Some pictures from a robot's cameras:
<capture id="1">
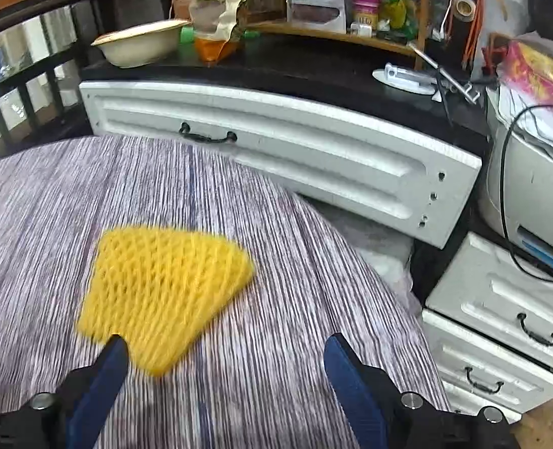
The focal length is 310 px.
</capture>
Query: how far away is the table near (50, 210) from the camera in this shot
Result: Around 239 millimetres
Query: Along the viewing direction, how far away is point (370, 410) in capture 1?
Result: Around 75 millimetres
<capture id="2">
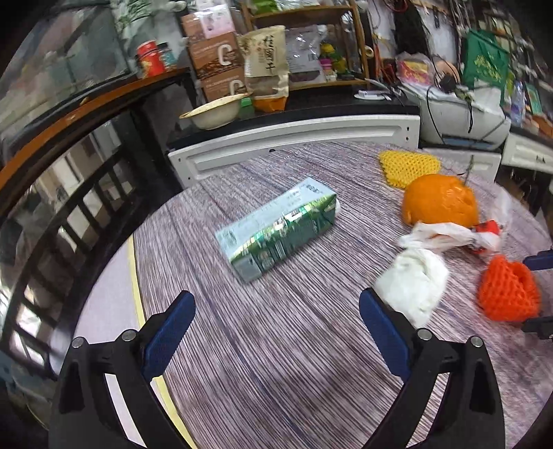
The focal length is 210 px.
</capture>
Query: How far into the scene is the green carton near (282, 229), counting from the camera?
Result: Around 192 millimetres
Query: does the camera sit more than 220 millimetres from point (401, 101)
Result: Yes
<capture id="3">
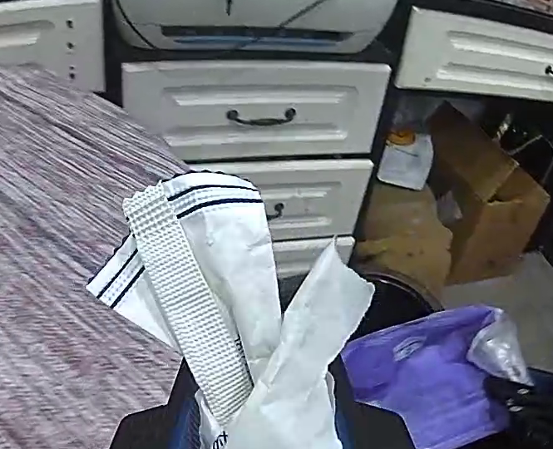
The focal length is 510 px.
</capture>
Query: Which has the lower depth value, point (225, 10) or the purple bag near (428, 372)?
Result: The purple bag near (428, 372)
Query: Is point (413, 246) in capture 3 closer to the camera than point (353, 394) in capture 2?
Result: No
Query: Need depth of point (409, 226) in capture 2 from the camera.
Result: Around 212 millimetres
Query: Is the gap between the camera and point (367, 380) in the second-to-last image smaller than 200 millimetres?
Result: Yes
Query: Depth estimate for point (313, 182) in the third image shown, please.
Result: Around 909 millimetres
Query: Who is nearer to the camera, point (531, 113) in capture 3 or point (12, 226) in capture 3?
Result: Point (12, 226) in capture 3
